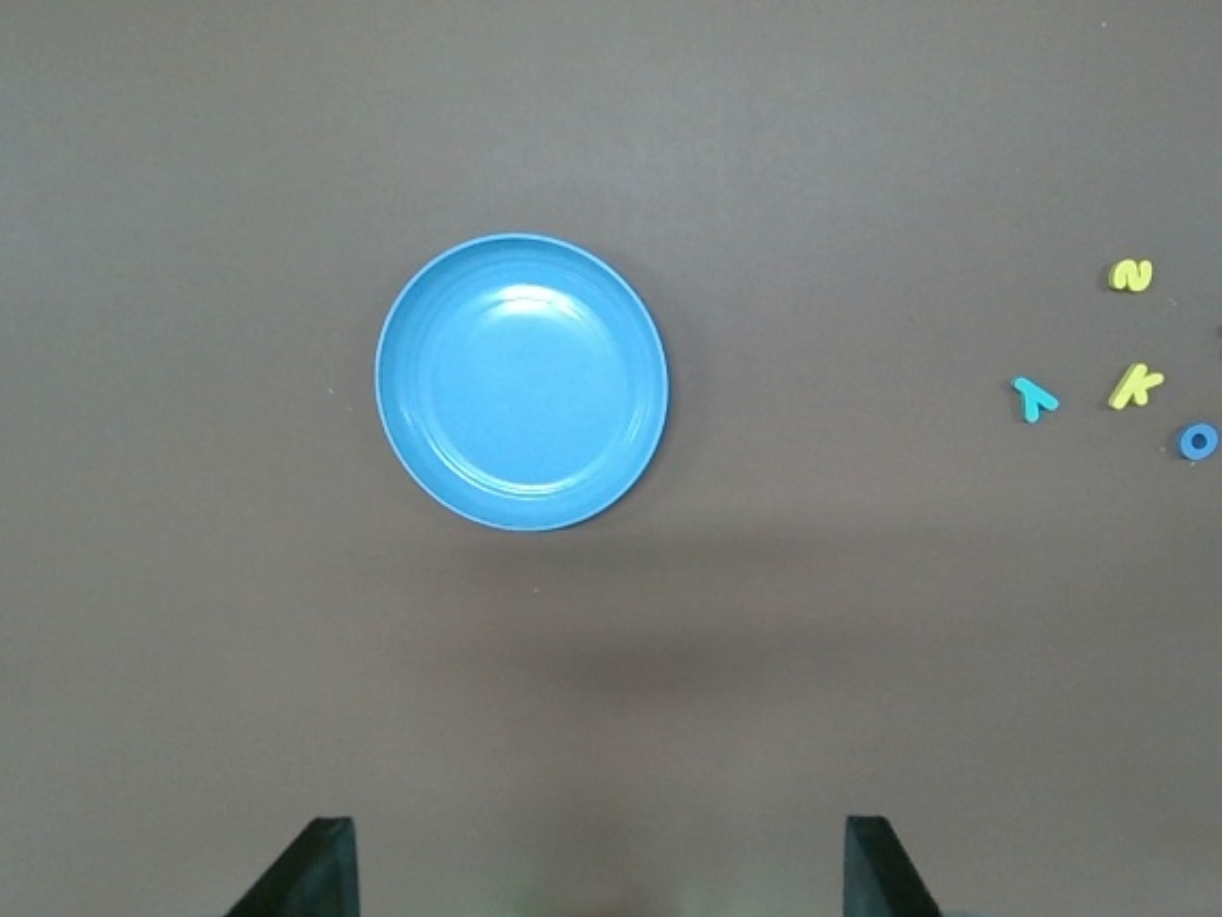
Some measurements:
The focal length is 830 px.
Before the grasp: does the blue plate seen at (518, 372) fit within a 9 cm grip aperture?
Nope.
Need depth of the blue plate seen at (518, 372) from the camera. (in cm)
57 cm.
